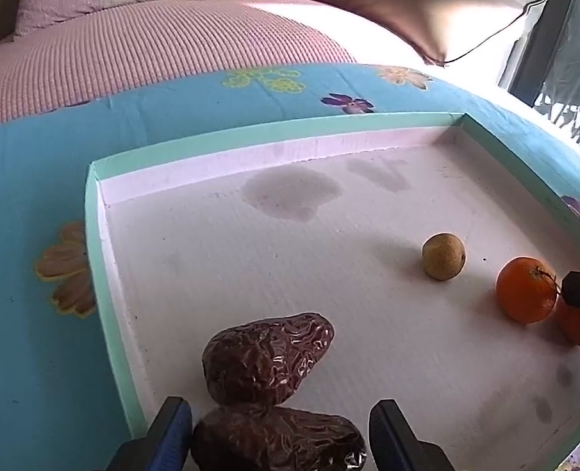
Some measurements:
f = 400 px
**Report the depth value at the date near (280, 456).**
I'd say 9 centimeters.

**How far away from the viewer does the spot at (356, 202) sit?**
Looks like 24 centimeters.

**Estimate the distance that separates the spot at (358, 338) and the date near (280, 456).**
Best guess: 9 centimeters.

